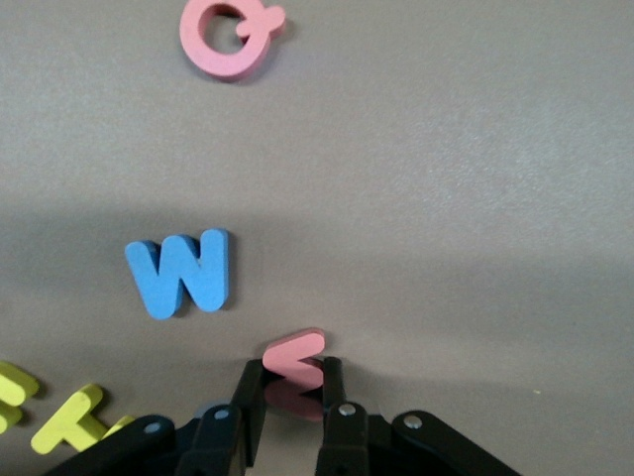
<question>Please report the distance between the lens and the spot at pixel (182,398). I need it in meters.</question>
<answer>0.159 m</answer>
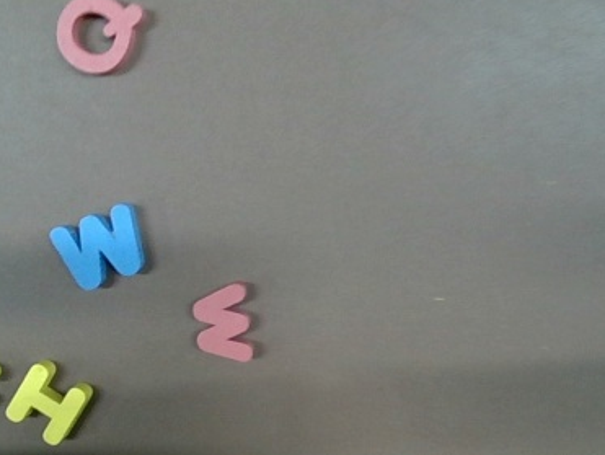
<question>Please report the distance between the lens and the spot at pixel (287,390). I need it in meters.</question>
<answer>0.291 m</answer>
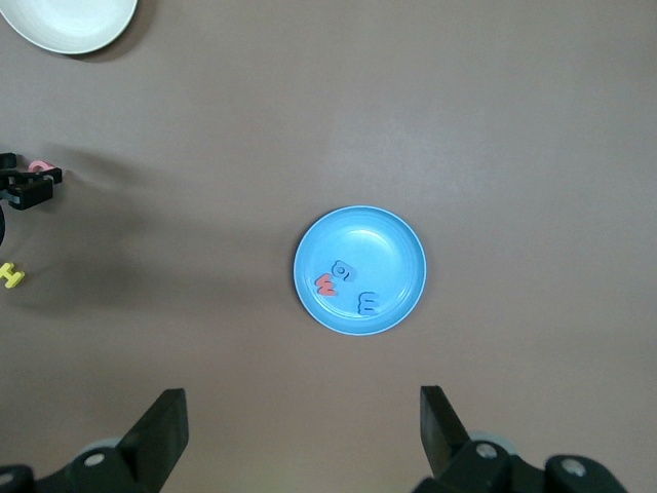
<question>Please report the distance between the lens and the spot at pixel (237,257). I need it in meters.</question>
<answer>0.611 m</answer>
